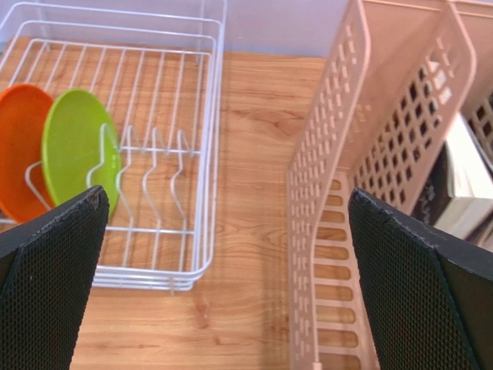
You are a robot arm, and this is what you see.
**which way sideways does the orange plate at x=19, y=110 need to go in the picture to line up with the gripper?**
Right

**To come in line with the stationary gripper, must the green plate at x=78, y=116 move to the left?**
No

